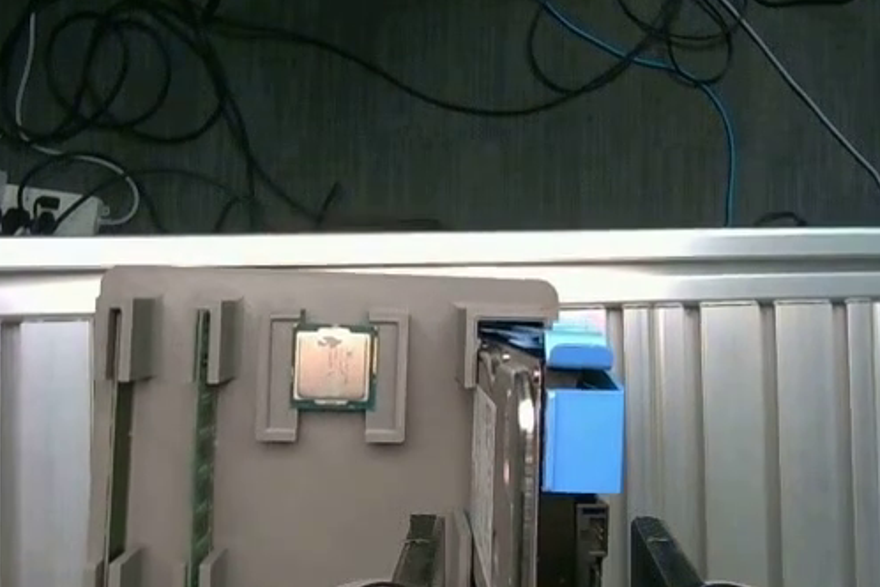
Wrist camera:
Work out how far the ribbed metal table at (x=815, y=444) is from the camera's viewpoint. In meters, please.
around 0.35 meters

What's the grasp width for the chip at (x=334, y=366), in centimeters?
around 4 centimeters

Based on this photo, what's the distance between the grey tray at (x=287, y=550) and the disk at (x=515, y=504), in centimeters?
around 17 centimeters

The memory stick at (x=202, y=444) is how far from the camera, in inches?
around 12 inches

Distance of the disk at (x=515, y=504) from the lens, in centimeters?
around 19 centimeters

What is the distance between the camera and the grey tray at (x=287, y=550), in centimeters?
around 31 centimeters

